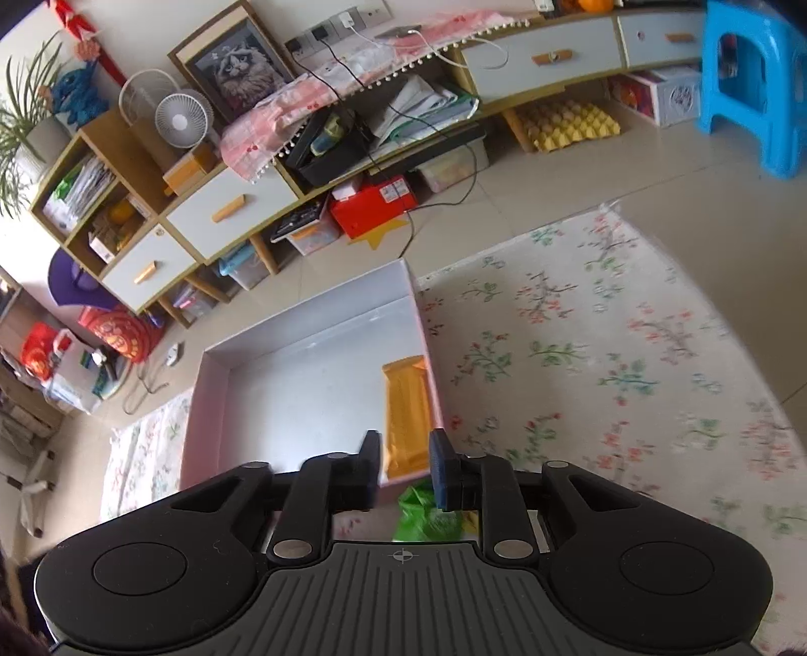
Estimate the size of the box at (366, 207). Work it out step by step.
Real size ~ 21.9 cm
Endpoints: (338, 223), (408, 185)
Apparent size = sqrt((408 - 338)**2 + (223 - 185)**2) = 80 px
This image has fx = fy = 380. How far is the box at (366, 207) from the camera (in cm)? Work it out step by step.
Distance from the camera = focal length * real size / apparent size = 380 * 21.9 / 80 = 104.0 cm
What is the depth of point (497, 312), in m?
0.305
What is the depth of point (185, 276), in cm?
104.9
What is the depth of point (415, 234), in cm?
94.4
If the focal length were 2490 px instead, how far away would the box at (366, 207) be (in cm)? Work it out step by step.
Distance from the camera = focal length * real size / apparent size = 2490 * 21.9 / 80 = 681.6 cm
